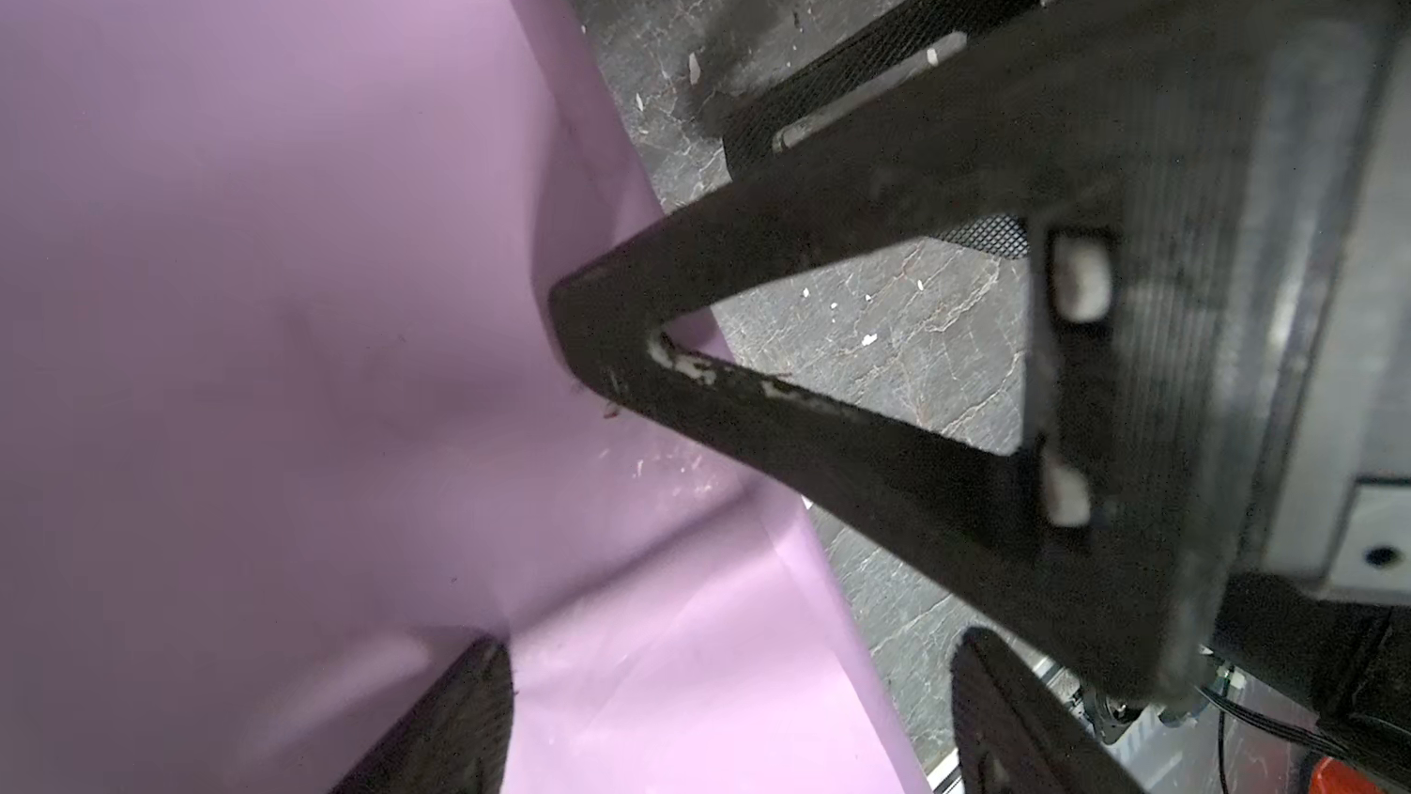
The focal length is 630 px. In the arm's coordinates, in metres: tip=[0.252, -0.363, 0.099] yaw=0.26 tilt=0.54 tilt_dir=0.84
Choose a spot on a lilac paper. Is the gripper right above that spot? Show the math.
Lilac paper: pixel (237, 157)
Where the gripper would land: (687, 618)
Error right in the picture ≈ -0.054 m
Error up in the picture ≈ 0.070 m
Picture right, in the arm's axes = (cos(yaw), sin(yaw)) = (cos(0.26), sin(0.26)) = (0.966, 0.257)
Picture up, in the arm's axes = (-sin(yaw), cos(yaw)) = (-0.257, 0.966)
Move = error right × picture right + error up × picture up = -0.054 × (0.966, 0.257) + 0.070 × (-0.257, 0.966) = (-0.070, 0.054) m
New position = tip + move = (0.252, -0.363) + (-0.070, 0.054) = (0.182, -0.309) m
Length of the move = √((-0.070)² + 0.054²) = 0.088 m
Lined up (within 0.02 m)? 0.088 ≥ 0.02, so no
